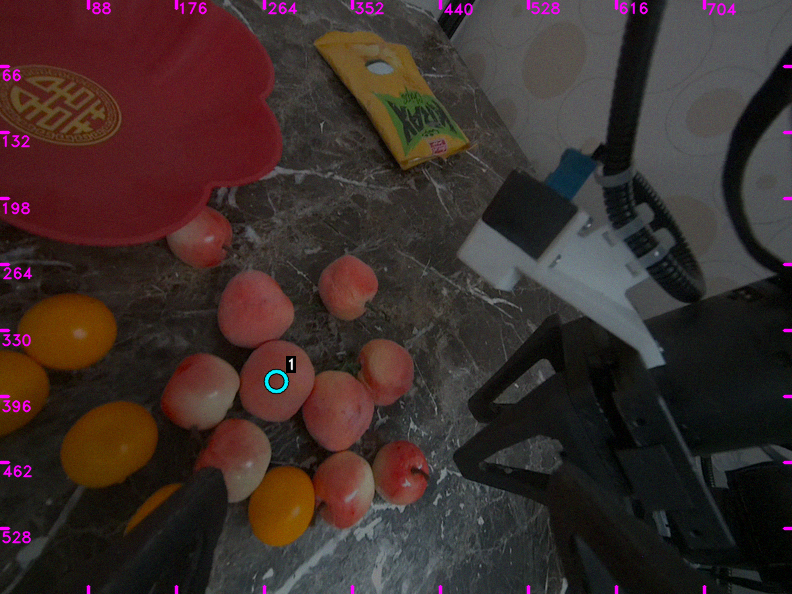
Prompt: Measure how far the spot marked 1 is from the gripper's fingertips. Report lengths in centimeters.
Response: Distance from the claw tips to the spot marked 1 is estimated at 9.9 cm.

